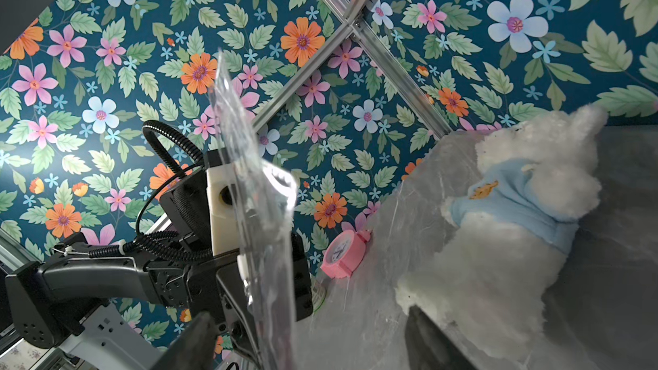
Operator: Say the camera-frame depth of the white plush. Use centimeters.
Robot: ~27.7 cm
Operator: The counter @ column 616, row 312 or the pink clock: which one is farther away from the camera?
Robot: The pink clock
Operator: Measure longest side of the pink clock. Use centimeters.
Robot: ~13.2 cm
